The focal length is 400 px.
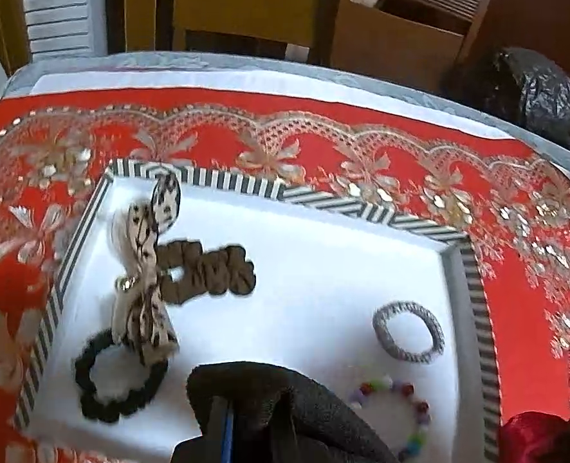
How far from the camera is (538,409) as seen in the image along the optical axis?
0.296 metres

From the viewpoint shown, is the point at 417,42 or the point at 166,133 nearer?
the point at 166,133

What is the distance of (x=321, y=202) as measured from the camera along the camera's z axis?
33.9 centimetres

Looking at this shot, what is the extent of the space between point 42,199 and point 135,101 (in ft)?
0.555

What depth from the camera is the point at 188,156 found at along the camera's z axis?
38.1 cm

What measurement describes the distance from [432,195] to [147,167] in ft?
1.002

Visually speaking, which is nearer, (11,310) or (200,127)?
(11,310)

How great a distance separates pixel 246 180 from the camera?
12.80 inches

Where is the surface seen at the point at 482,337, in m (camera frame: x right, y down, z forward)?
(0.168, 0.081, 0.294)

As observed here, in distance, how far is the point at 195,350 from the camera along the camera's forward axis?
0.855ft

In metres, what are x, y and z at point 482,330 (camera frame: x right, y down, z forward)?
(0.168, 0.076, 0.298)

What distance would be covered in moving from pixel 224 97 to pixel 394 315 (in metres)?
0.316

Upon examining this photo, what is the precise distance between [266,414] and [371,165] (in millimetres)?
367

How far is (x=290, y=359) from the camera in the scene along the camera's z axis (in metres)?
0.273

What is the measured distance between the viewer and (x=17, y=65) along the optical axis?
0.854 m

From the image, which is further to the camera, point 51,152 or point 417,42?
point 417,42

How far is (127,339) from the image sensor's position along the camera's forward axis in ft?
0.788

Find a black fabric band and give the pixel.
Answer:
[316,420]
